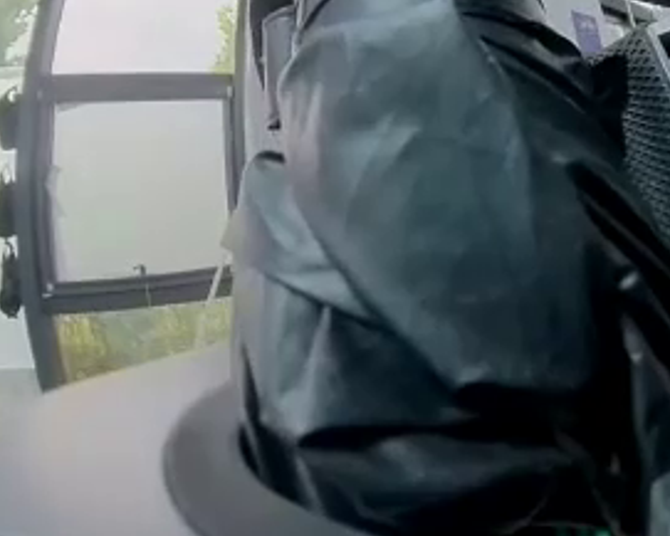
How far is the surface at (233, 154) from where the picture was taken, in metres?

The camera is separated from the surface at (233, 154) by 1.735 m.

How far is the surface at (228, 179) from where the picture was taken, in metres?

The camera is separated from the surface at (228, 179) by 1.759 m.

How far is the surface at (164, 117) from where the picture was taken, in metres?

The camera is separated from the surface at (164, 117) by 1.695 m.

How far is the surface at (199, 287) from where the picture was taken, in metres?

The camera is separated from the surface at (199, 287) by 1.793 m.

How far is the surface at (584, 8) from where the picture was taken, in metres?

The camera is separated from the surface at (584, 8) by 1.819 m.

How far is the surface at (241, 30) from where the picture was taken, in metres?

The camera is separated from the surface at (241, 30) by 1.692 m.

